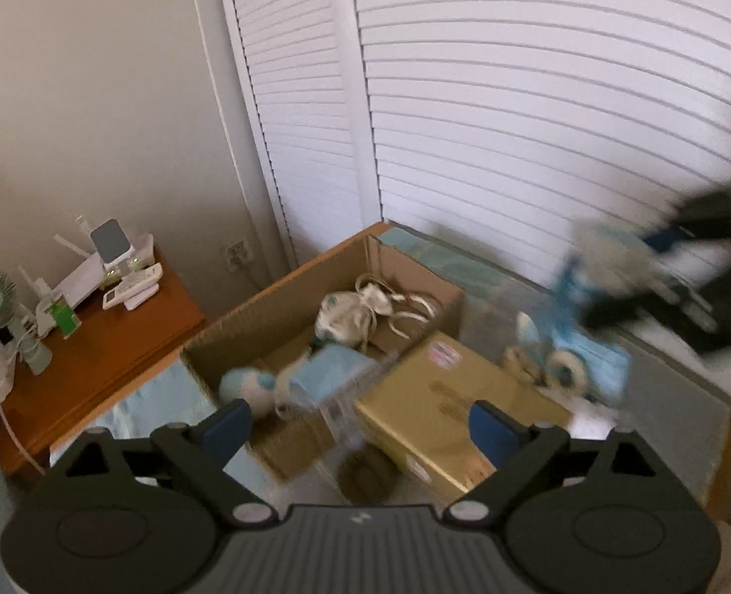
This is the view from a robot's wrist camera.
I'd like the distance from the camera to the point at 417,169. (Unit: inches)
About 18.7in.
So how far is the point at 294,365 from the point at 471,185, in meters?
About 0.294m.
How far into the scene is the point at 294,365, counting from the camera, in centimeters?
About 34.0cm.
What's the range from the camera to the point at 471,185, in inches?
About 16.7in.
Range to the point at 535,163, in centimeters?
About 34.2cm.
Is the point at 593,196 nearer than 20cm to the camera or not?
No.
